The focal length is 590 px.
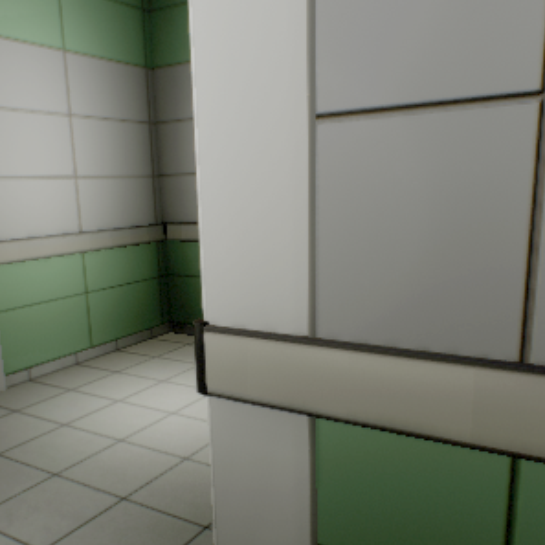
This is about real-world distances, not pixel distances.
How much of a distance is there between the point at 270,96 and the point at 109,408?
10.5 feet

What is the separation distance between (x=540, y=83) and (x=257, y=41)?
1.81 feet

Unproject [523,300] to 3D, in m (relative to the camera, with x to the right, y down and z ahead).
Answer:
(0.46, 0.06, 1.11)

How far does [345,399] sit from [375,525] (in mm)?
324

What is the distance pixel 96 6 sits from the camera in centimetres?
513

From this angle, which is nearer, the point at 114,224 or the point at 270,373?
the point at 270,373

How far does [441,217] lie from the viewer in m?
1.16

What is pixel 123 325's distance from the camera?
18.2ft

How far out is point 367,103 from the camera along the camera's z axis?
1.21 meters

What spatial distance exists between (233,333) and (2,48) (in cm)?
394

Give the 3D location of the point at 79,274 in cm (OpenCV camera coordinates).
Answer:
(-170, 3, 504)

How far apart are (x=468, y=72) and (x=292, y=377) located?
0.69 meters

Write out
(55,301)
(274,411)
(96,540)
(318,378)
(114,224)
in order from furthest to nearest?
(114,224) > (55,301) > (96,540) > (274,411) > (318,378)

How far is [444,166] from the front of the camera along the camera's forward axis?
1150 mm

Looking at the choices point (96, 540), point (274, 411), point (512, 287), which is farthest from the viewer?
point (96, 540)

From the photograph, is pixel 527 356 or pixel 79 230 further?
pixel 79 230

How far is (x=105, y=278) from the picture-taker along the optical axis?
5312 millimetres

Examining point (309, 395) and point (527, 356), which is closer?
point (527, 356)

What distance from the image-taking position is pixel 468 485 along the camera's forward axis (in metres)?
1.20

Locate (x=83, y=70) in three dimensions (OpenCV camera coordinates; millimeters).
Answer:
(-1611, -1679, 5022)

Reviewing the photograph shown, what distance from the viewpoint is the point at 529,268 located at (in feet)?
3.61

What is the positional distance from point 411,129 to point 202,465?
2.44 meters

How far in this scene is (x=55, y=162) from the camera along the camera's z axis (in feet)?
15.7
